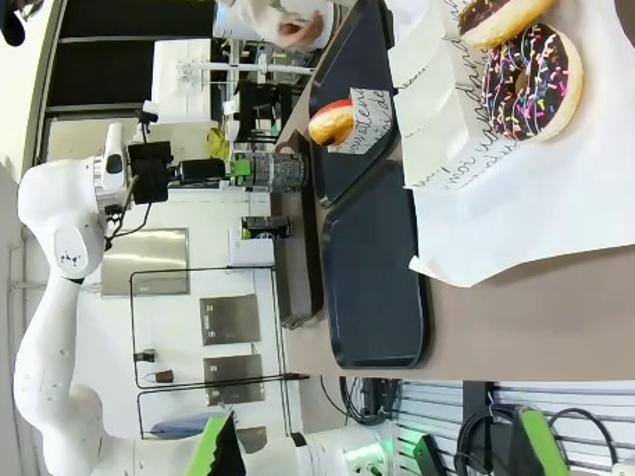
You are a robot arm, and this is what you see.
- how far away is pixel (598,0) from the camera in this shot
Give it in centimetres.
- Estimated at 26.2 cm.
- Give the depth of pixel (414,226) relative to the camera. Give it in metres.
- Approximately 0.551 m.
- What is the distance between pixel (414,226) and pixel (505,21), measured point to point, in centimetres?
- Just about 27.8 cm.
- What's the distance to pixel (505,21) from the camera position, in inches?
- Close to 12.2 in.
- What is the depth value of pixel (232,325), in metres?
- About 3.342 m from the camera.
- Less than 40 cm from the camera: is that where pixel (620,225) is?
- yes
